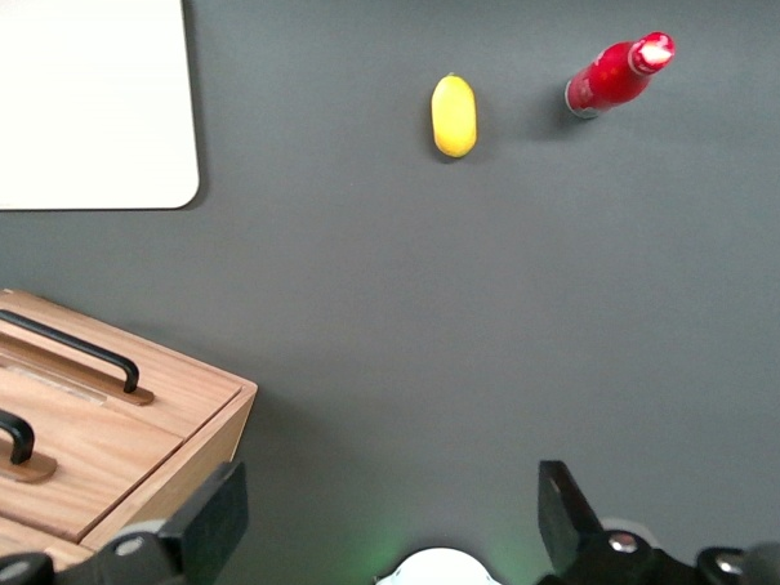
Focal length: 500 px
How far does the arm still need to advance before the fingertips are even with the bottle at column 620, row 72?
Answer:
About 28.0 centimeters, forward only.
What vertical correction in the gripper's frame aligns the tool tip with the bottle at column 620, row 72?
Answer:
You'd move 20.6 centimeters up.
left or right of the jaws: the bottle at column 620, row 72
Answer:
Right, I think.
